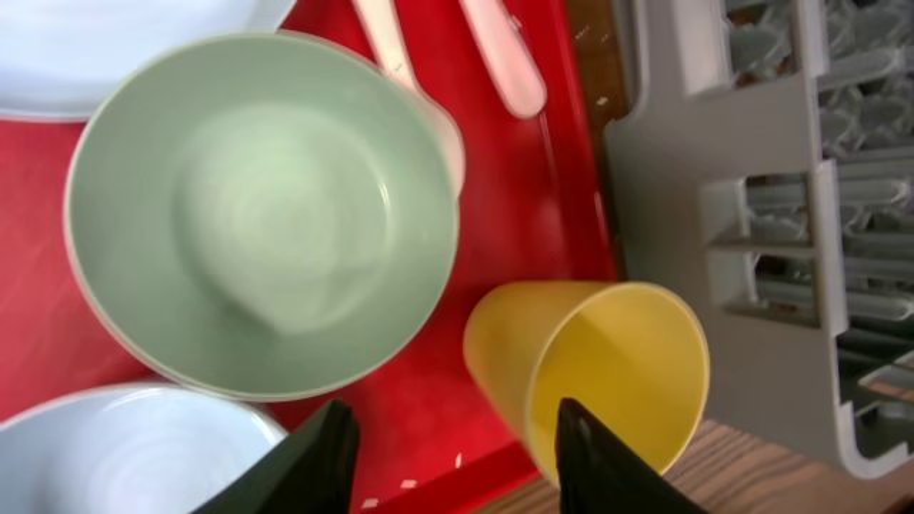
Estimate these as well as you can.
Give me the in-plane correction for aiming the gripper at the green bowl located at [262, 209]. I need it in centimetres. Reply in plain English. Centering the claw on the green bowl means moving it 7.8 cm left and 0.9 cm up.
Report the distance the green bowl lies ahead of the fingertips along the gripper's heading. I need it in centimetres. Reply in plain English. Moving straight along its axis, the tool tip reaches the level of the green bowl after 10.3 cm.
What is the current distance between the fingertips and the cup located at [597, 343] in centimetres? Reply in plain English. The Euclidean distance from the gripper fingertips to the cup located at [597, 343] is 12.6 cm.
